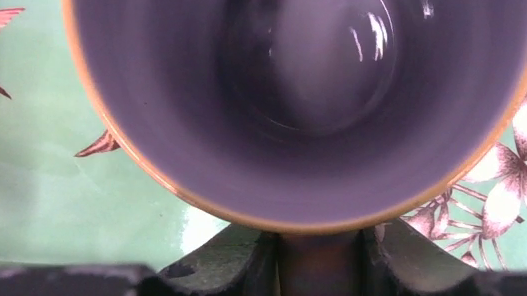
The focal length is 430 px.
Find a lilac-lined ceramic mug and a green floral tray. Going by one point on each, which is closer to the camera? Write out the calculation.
Lilac-lined ceramic mug: at (305, 27), depth ~ 13.6 cm
Green floral tray: at (23, 189), depth ~ 19.4 cm
Compare the depths: 13.6 < 19.4
Answer: lilac-lined ceramic mug
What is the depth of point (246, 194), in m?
0.09
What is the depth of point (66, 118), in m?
0.19
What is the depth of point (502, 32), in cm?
8.8
